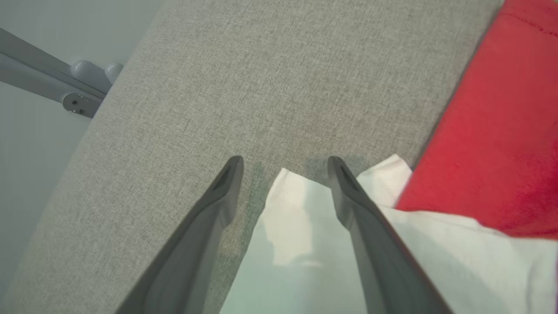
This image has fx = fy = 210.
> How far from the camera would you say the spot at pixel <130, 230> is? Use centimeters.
14.1 centimeters
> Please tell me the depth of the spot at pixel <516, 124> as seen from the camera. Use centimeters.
10.2 centimeters
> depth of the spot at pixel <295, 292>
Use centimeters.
11.4 centimeters
